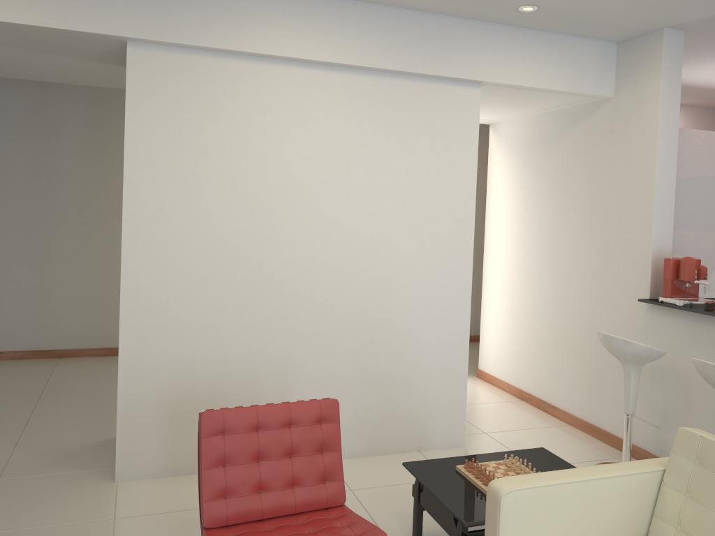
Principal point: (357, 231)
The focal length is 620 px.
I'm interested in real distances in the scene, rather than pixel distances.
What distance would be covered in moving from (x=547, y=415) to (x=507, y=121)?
2.91 meters

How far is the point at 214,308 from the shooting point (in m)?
4.05

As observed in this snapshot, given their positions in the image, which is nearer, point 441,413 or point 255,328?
point 255,328

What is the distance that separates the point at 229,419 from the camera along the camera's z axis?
9.48 ft

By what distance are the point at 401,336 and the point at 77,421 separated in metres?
2.71

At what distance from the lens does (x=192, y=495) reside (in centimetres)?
377

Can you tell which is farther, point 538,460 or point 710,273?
point 710,273

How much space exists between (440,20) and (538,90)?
1000mm

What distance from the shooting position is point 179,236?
3.96 meters

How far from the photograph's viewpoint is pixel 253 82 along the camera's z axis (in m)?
4.07

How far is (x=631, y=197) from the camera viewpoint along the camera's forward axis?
475 centimetres

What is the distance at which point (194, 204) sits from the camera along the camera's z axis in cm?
398

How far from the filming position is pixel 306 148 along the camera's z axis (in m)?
4.21

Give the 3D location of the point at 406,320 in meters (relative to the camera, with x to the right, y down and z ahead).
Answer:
(0.35, 0.65, 4.52)

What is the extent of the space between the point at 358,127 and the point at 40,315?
461 cm

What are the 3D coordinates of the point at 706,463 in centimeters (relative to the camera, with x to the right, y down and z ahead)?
(137, 91, 244)

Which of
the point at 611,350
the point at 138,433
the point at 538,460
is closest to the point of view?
the point at 538,460

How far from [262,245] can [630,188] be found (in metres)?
2.84

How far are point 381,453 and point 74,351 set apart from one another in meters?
4.16

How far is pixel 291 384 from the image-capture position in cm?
425

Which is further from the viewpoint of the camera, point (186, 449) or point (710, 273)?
point (710, 273)

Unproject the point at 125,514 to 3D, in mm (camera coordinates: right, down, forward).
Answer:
(-1317, 1603, 3506)

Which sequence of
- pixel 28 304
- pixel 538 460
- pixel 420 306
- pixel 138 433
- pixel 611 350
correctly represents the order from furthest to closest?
pixel 28 304 → pixel 420 306 → pixel 611 350 → pixel 138 433 → pixel 538 460
